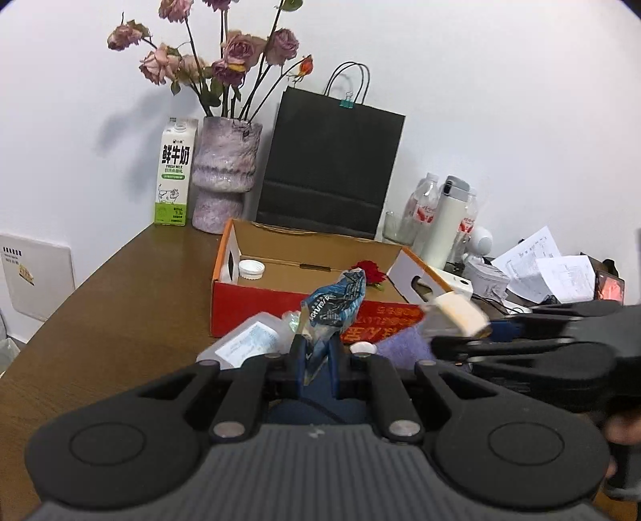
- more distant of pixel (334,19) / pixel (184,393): Pixel (334,19)
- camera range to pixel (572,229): 79.5 cm
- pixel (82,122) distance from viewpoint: 53.6 cm
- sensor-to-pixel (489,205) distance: 73.9 cm
